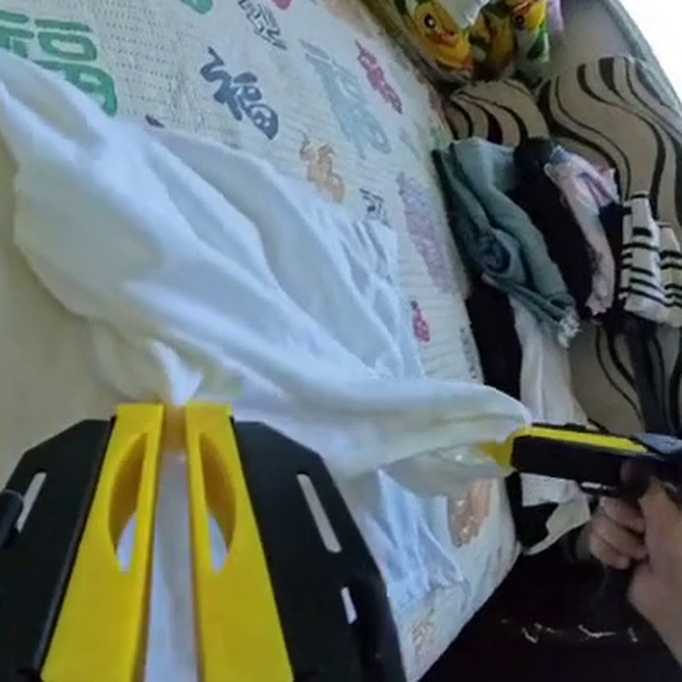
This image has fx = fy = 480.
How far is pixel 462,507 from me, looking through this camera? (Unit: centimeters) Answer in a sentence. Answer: In camera coordinates, pixel 462,507 has a depth of 46 cm.
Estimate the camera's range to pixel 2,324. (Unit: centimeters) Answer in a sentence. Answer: The camera is separated from pixel 2,324 by 14 cm.
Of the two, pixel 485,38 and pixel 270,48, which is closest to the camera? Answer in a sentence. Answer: Weighing pixel 485,38 against pixel 270,48 for camera distance, the nearer is pixel 270,48.
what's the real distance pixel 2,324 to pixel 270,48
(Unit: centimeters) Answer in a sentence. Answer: The real-world distance between pixel 2,324 and pixel 270,48 is approximately 36 cm.
